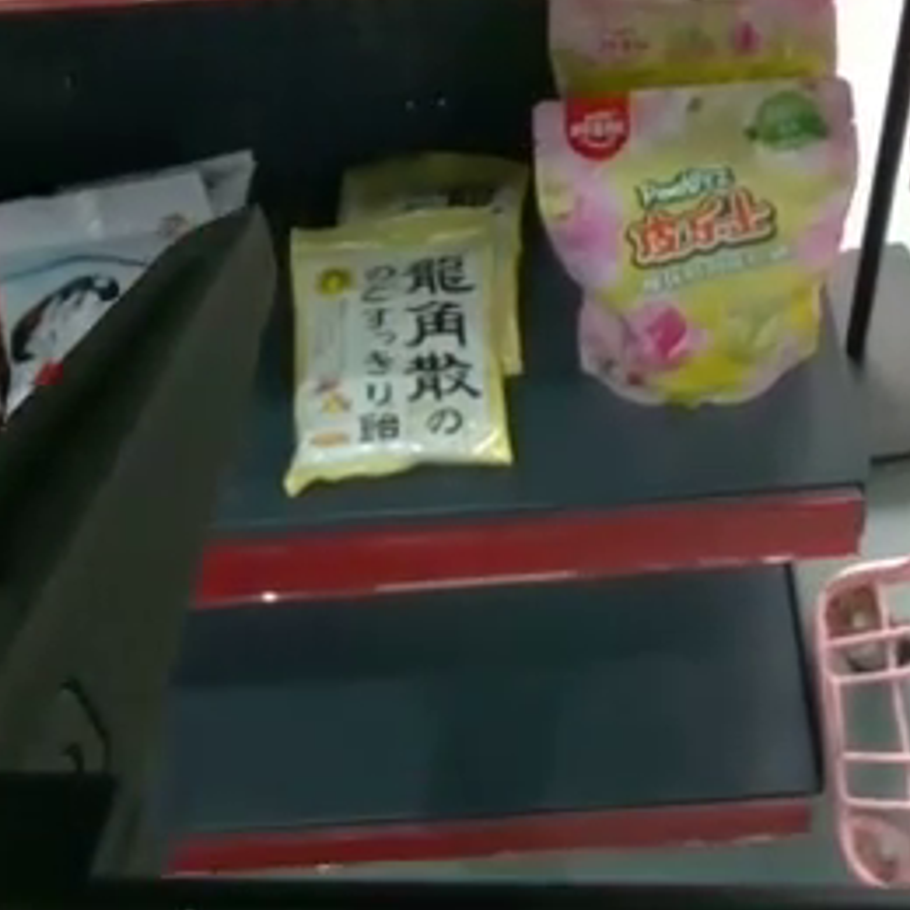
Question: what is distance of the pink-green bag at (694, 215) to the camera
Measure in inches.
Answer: roughly 24.5 in

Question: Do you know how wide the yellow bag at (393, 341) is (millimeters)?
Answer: roughly 122 mm

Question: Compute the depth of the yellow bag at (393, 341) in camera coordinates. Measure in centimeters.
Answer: roughly 72.3 cm

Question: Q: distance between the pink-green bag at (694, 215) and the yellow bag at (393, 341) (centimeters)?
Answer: roughly 22.1 cm

